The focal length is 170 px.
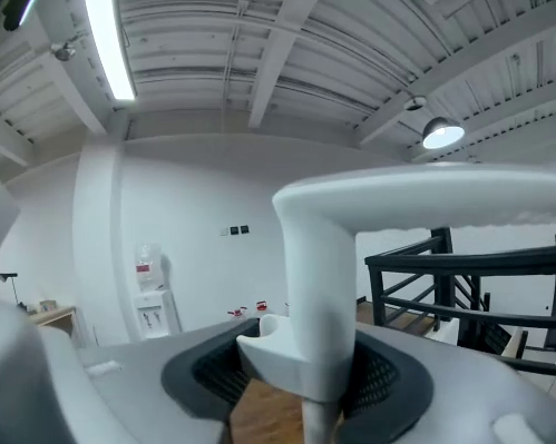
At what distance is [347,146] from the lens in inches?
107.39

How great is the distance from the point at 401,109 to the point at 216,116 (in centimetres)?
257.3

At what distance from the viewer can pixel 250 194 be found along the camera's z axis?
6.898 feet

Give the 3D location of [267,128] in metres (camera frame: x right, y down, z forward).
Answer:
(-0.162, -1.336, 2.290)

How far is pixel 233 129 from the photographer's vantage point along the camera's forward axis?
83.36 inches

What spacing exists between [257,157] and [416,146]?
3.89 m

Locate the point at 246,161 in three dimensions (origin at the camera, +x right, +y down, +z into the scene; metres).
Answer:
(-0.407, -0.776, 2.146)

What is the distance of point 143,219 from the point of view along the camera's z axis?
1684 mm

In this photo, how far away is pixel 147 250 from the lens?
4.742ft

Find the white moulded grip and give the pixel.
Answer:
(311, 280)

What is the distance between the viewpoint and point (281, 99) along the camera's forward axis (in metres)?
2.08

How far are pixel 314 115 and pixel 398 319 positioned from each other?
3146mm

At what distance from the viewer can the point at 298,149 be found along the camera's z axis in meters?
2.40

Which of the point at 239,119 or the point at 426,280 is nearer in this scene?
the point at 239,119

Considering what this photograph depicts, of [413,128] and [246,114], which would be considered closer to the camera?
[246,114]

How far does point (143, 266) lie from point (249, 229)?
1192 millimetres

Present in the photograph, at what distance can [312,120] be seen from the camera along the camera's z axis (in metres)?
2.57

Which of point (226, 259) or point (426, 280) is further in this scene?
point (426, 280)
